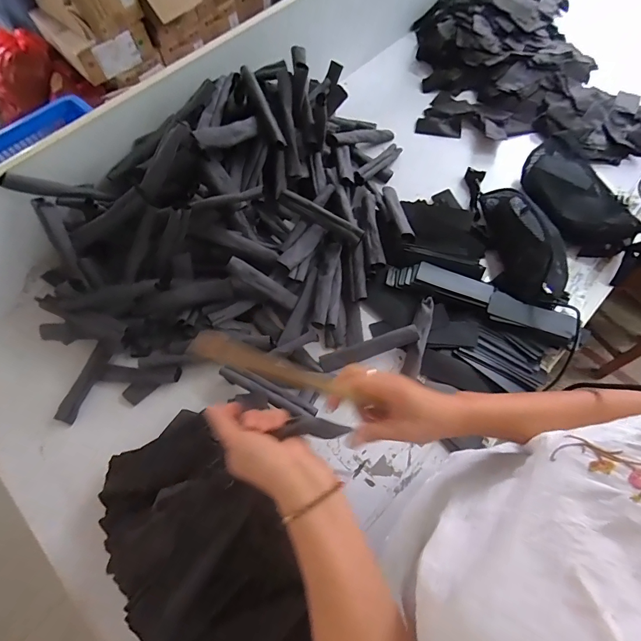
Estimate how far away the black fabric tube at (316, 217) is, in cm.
77.3
